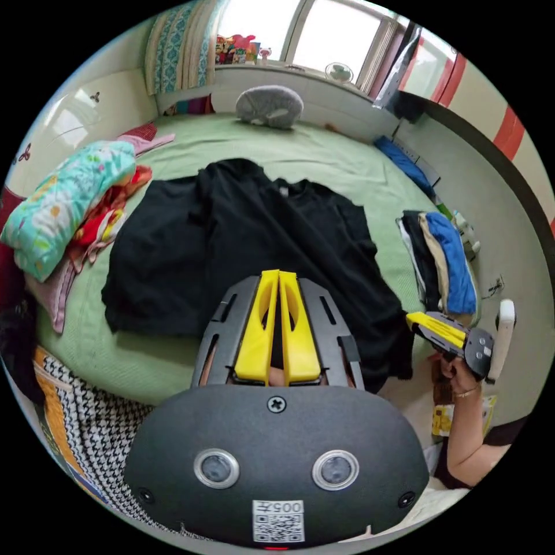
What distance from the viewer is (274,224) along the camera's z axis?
1.322 ft

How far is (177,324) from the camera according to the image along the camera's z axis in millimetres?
252

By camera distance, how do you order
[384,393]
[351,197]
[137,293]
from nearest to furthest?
[137,293] → [384,393] → [351,197]

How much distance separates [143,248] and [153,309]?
0.437ft

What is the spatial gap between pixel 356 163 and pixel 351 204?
0.595 meters

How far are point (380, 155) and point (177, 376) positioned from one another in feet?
6.628

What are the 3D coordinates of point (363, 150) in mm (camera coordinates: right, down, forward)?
(763, -1175, 1048)

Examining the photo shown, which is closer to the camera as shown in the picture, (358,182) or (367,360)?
(367,360)

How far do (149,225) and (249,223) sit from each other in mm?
245

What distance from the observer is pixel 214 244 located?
305 mm

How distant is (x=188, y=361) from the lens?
273mm

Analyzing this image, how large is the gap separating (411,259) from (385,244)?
127 millimetres

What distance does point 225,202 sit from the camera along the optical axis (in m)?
0.368

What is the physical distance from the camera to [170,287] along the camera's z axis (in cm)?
27.7

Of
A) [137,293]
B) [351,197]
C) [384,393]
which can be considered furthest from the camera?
[351,197]

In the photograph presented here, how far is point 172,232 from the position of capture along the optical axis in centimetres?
30.4

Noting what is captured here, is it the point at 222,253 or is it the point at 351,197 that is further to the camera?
the point at 351,197

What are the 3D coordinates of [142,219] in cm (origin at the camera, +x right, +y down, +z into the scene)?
(-33.4, -15.0, 29.4)

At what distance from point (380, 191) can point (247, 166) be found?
691 millimetres

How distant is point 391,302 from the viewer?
38.6 centimetres

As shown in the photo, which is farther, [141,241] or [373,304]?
[373,304]

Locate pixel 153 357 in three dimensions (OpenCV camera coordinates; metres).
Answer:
(-0.264, 0.161, 0.255)

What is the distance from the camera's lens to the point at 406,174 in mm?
1035
